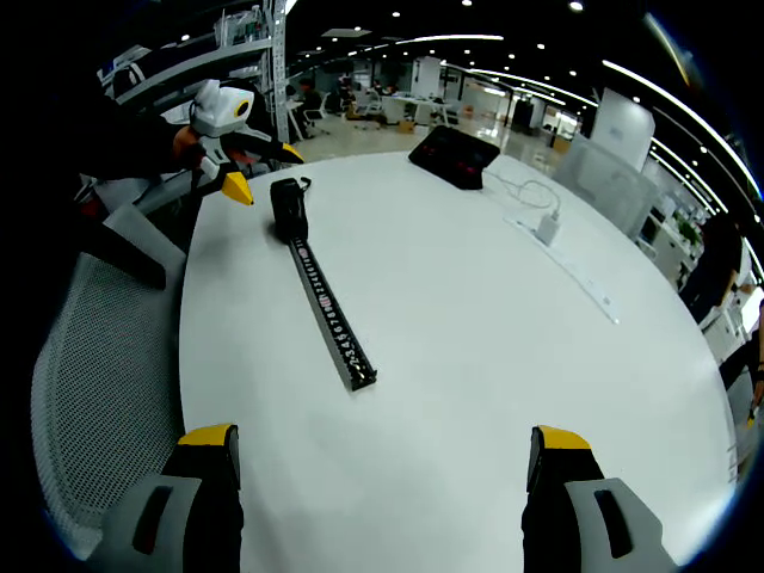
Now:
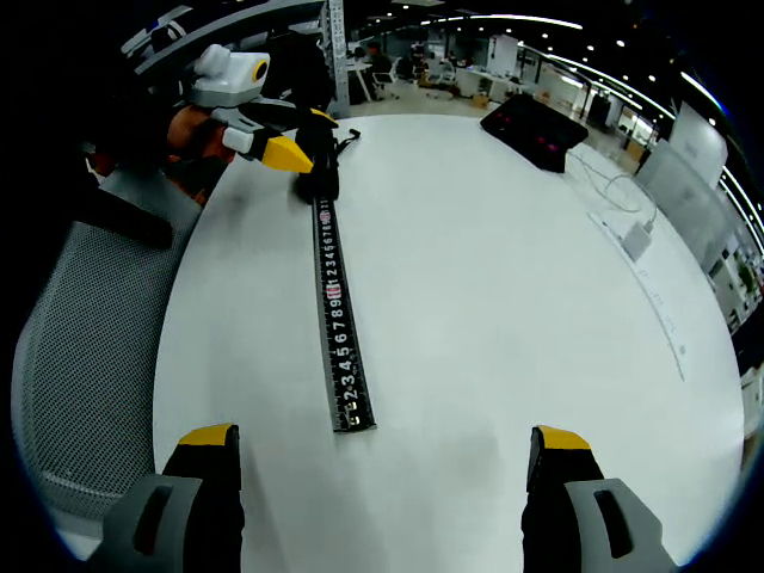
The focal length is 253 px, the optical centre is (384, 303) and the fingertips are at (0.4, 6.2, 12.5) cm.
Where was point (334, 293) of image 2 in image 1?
[325, 302]
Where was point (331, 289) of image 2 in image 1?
[322, 300]
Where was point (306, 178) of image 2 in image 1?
[278, 222]
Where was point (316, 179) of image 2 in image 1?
[291, 222]
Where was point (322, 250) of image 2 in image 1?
[310, 274]
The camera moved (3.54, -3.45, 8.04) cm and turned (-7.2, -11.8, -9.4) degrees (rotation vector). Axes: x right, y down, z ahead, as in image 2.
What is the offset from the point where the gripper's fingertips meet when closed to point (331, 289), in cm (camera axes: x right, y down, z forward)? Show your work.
Match in image 1: (322, 300)
Lens distortion: small
Corrected for the turn = (322, 300) rotated by (7.2, 11.8, 9.4) degrees = (379, 263)
Shift in x = 379 - 331 = 48 px
Pixels from centre = 379 - 384 = -5 px
Depth = (focal length * move right - pixels from centre * move ahead) / shift = (253 * 3.54 - (-5) * 8.04) / 48 = (895.62 - (-40.2)) / 48 = 935.82 / 48 = 19.5 cm
Right of the camera = (x - centre x) * depth / focal length = (331 - 384) * 19.5 / 253 = -4.1 cm
Down from the camera = (y - centre y) * depth / focal length = (289 - 303) * 19.5 / 253 = -1.1 cm
Offset = (right, down, depth) - fingertips = (-4.1, -1.1, 19.5) - (0.4, 6.2, 12.5) = (-4.5, -7.3, 7.0) cm
Is that point where the fingertips would close? no
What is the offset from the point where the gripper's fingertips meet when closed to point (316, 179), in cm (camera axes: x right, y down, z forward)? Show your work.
Match in image 1: (291, 222)
Lens distortion: noticeable, but triangulation still works here
Corrected for the turn = (291, 222) rotated by (7.2, 11.8, 9.4) degrees = (360, 180)
Shift in x = 360 - 316 = 44 px
Pixels from centre = 360 - 384 = -24 px
Depth = (focal length * move right - pixels from centre * move ahead) / shift = (253 * 3.54 - (-24) * 8.04) / 44 = (895.62 - (-192.96)) / 44 = 1088.58 / 44 = 24.7 cm
Right of the camera ~ -7.5 cm
Down from the camera ~ -13.5 cm
Offset = (right, down, depth) - fingertips = (-7.5, -13.5, 24.7) - (0.4, 6.2, 12.5) = (-7.9, -19.7, 12.2) cm
Is that point where the fingertips would close? no
